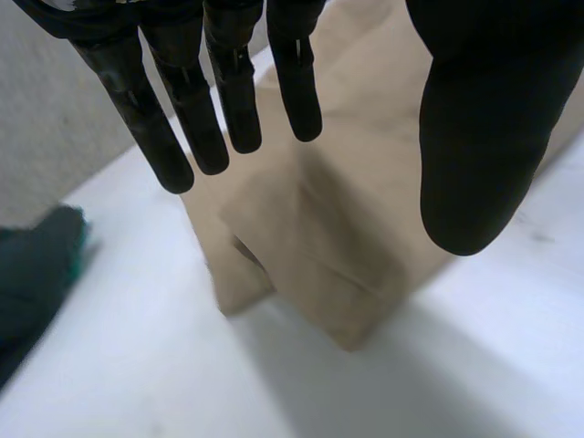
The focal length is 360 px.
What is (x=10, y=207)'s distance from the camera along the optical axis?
0.623m

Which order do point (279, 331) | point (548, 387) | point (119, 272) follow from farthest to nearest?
point (119, 272), point (279, 331), point (548, 387)

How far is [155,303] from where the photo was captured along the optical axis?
28.5 centimetres

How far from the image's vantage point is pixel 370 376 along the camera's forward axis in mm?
177

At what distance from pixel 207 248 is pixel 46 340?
17.7 cm

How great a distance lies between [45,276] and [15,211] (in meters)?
0.397

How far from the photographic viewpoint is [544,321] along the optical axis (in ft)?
0.543

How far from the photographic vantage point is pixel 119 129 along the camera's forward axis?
0.668 metres

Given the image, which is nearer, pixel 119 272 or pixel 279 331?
pixel 279 331

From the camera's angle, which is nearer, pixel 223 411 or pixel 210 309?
pixel 223 411

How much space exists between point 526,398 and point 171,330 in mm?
212

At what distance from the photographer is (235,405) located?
0.190 m

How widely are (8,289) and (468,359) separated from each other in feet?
1.187

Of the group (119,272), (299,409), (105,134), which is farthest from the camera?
(105,134)

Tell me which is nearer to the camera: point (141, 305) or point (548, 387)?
point (548, 387)

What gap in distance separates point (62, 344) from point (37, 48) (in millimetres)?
511

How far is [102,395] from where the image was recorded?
0.782 ft

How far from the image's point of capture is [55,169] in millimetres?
637

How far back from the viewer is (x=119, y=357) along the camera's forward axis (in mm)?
258

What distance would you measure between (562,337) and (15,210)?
77.3cm

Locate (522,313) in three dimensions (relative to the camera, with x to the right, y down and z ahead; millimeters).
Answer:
(111, 44, 171)

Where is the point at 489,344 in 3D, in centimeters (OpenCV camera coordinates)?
(9.2, 5.8, 16.7)

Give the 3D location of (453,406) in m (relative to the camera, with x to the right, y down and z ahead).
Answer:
(0.069, 0.079, 0.152)
